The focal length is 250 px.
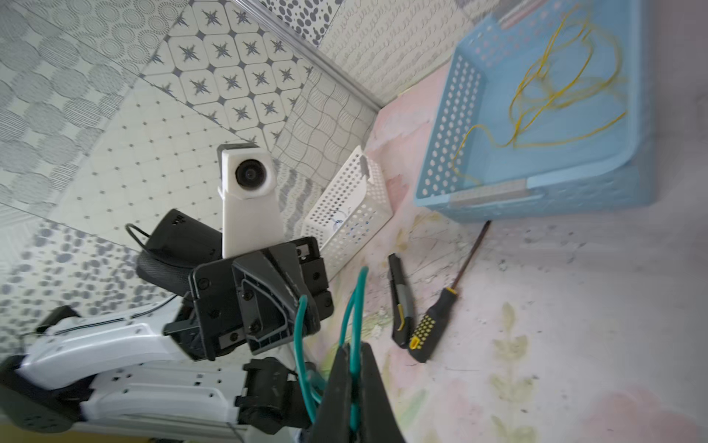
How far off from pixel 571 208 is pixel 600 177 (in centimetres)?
6.7

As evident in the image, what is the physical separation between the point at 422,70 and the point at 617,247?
62.1 centimetres

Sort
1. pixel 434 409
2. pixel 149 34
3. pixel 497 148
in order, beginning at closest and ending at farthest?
pixel 434 409 → pixel 497 148 → pixel 149 34

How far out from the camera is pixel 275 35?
29.10 inches

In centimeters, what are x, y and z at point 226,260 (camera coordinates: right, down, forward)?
(-8.8, 2.9, 17.6)

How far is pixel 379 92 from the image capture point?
0.82 meters

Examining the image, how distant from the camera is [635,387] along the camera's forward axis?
0.557 ft

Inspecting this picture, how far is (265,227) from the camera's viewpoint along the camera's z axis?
0.20 m

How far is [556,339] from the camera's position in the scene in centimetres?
21.5

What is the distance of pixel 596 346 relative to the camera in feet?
0.63

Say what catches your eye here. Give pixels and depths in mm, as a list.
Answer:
- black-and-yellow screwdriver (433, 329): 299 mm
- utility knife (400, 303): 365 mm

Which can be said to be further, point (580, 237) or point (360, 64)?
point (360, 64)

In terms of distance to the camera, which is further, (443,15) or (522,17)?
(443,15)

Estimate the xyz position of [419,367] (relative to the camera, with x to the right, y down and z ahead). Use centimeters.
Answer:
(8.9, 18.1, 31.8)

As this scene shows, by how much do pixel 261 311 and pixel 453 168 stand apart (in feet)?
1.05

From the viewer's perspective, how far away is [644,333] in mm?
175

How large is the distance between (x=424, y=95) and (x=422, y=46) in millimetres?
125

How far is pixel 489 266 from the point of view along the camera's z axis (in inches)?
11.49
